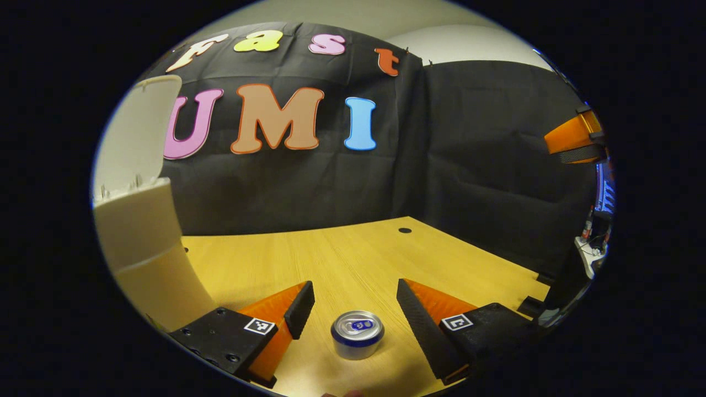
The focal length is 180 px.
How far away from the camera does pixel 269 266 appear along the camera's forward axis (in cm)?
38.0

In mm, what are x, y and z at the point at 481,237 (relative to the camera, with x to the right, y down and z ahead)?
(629, 208, 665)

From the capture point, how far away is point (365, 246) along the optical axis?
531 mm

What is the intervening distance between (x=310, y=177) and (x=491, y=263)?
0.72 metres

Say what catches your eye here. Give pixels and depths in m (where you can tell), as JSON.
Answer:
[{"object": "wooden table", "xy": [342, 253], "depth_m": 0.482}, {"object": "pop can", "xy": [357, 333]}, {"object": "white bin", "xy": [140, 237]}]

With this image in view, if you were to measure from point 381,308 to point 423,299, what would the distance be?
225 mm

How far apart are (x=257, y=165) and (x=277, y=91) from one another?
0.33m

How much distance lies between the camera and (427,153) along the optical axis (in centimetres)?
79.5

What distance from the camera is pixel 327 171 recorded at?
0.67 m

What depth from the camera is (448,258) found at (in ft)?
1.48

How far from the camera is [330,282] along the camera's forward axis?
348 millimetres

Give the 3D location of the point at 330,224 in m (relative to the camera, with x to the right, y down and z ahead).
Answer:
(-0.095, 0.117, 0.728)

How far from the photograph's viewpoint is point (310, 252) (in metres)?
0.48

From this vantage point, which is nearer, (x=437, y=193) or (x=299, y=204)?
(x=299, y=204)

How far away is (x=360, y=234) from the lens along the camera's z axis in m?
0.63

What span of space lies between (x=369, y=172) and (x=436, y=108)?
534 mm

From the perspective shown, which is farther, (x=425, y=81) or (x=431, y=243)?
(x=425, y=81)
